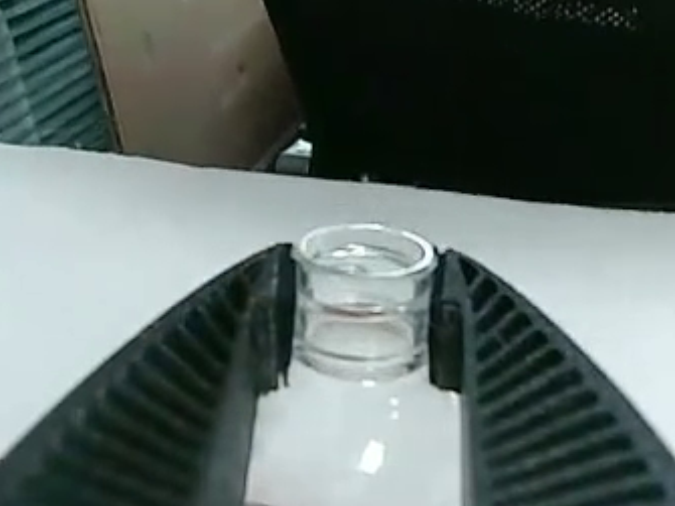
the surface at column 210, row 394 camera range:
10.9 centimeters
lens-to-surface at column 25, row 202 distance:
49.7 centimeters
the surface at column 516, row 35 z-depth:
46.9 centimeters
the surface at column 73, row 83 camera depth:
121.5 centimeters
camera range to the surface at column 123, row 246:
44.1 centimeters
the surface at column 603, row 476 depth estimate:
9.4 centimeters
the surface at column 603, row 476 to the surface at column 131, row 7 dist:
126.2 centimeters
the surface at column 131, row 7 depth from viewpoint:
126.0 centimeters
